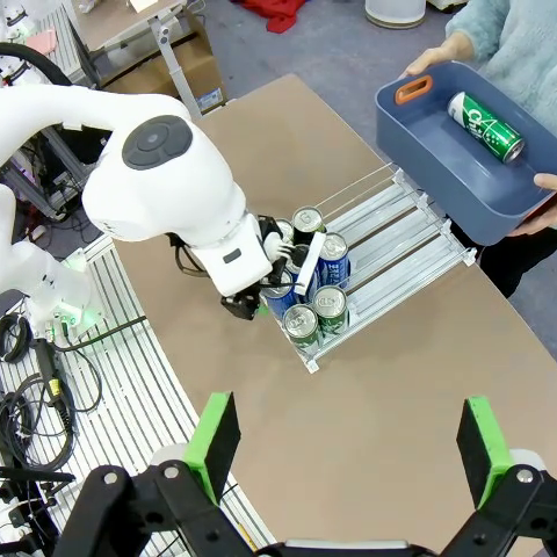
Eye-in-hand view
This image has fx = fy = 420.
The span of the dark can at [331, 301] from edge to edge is 5cm.
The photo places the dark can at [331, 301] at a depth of 62cm.
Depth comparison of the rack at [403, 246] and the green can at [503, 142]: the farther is the rack.
